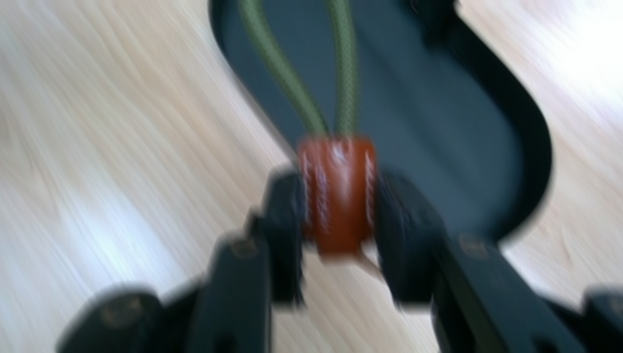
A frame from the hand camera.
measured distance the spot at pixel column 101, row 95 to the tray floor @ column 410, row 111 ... 26 cm
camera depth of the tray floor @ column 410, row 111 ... 25 cm
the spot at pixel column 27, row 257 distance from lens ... 25 cm
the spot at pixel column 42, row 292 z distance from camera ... 25 cm
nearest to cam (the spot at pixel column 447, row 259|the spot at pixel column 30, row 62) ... the spot at pixel column 447, row 259
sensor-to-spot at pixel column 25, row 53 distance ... 28 cm
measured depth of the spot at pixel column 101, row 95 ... 27 cm
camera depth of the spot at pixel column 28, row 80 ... 27 cm
